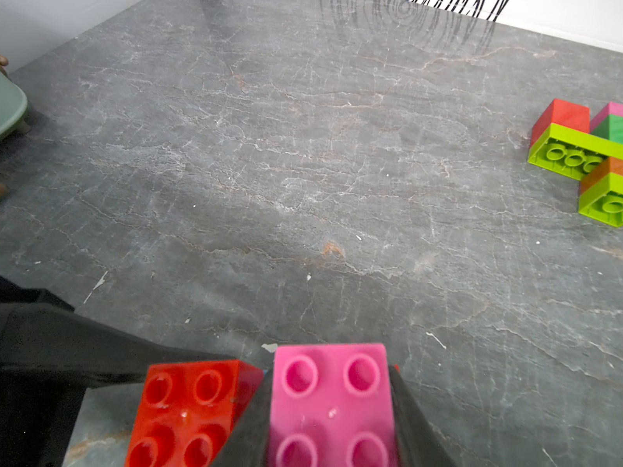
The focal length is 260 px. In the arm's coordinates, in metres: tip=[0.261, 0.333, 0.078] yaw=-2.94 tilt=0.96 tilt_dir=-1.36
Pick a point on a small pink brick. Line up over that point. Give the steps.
Small pink brick: pixel (614, 109)
Where the gripper would land: (331, 381)
Gap right in the picture ≈ 0.269 m
Gap up in the picture ≈ 0.220 m
Picture right, in the arm's axes = (cos(yaw), sin(yaw)) = (cos(-2.94), sin(-2.94)) = (-0.980, -0.200)
Picture up, in the arm's axes = (-sin(yaw), cos(yaw)) = (0.200, -0.980)
Move = gap right × picture right + gap up × picture up = 0.269 × (-0.980, -0.200) + 0.220 × (0.200, -0.980) = (-0.220, -0.269) m
New position = tip + move = (0.261, 0.333) + (-0.220, -0.269) = (0.041, 0.064) m
Length of the move = √((-0.220)² + (-0.269)²) = 0.348 m
Lined up to begin with (within 0.02 m)? 0.348 ≥ 0.02, so no
